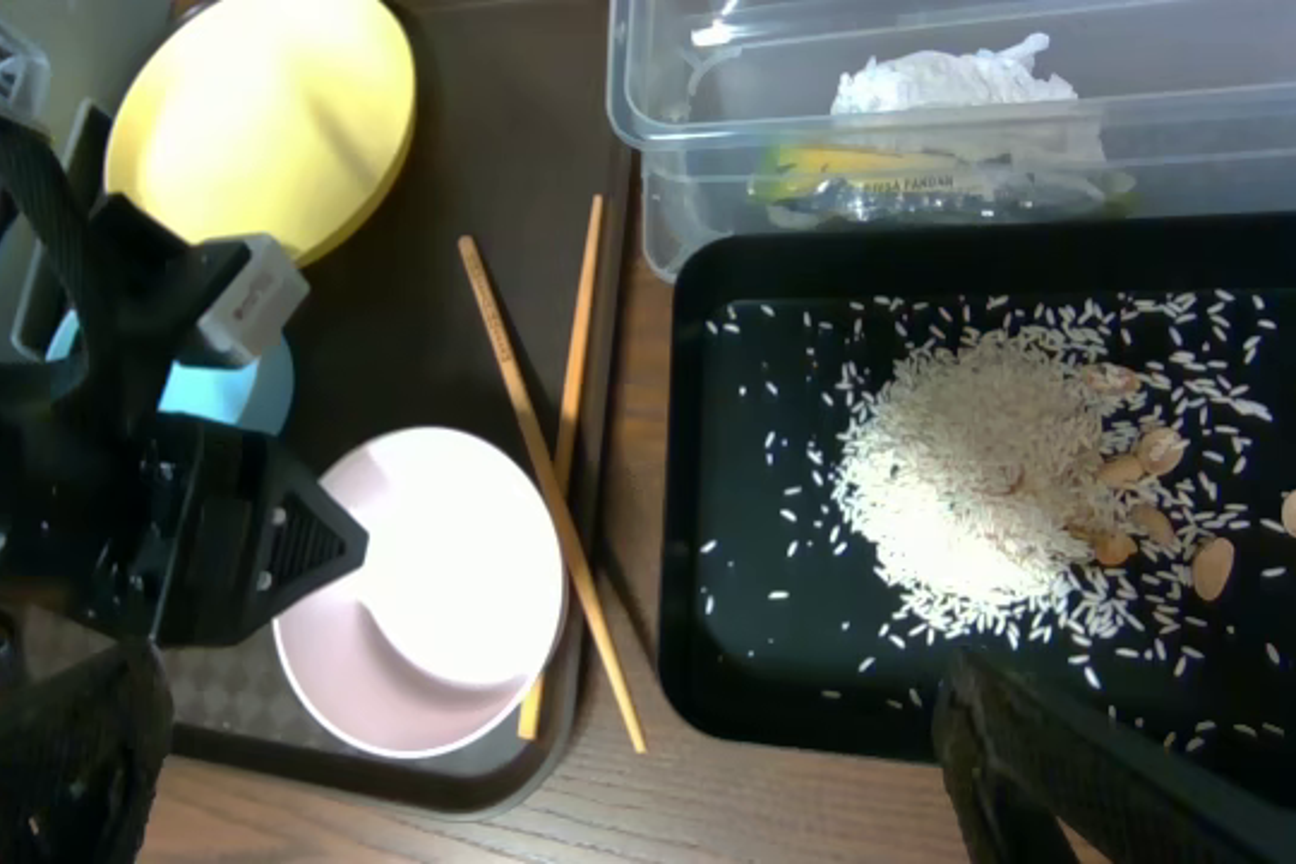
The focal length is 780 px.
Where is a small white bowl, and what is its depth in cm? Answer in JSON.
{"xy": [418, 644], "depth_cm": 32.8}
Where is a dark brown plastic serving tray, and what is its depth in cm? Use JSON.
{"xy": [766, 682], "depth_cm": 29.5}
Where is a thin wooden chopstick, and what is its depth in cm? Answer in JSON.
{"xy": [615, 673], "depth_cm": 30.3}
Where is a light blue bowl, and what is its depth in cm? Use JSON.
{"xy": [238, 397], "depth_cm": 34.8}
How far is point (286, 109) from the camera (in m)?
0.428
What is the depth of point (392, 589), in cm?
33.7
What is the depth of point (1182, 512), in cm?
27.3
